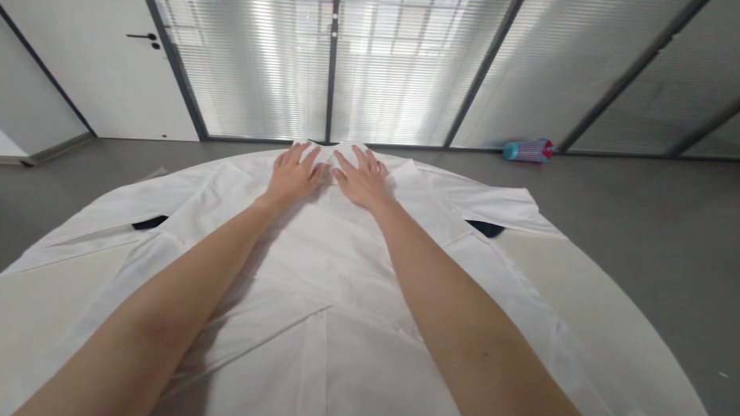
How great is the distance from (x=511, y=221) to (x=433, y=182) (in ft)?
0.512

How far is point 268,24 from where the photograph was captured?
8.336 ft

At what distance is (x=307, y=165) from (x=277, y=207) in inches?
4.60

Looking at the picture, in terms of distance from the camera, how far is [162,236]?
33.3cm

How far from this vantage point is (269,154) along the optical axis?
1.814ft

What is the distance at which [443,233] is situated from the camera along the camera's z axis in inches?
16.66

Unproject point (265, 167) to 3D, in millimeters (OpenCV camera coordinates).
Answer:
(-225, -113, 511)

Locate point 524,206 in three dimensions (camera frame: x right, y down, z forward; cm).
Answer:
(28.7, -0.9, 52.2)

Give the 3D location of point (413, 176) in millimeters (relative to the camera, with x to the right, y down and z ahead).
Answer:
(88, -85, 524)

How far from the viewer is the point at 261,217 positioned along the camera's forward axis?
343 millimetres

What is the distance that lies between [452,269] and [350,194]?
0.206m

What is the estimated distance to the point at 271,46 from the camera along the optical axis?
274.9cm

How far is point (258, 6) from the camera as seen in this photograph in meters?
2.299

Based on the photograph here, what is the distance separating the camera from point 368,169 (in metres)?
0.465

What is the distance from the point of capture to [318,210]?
1.407 feet
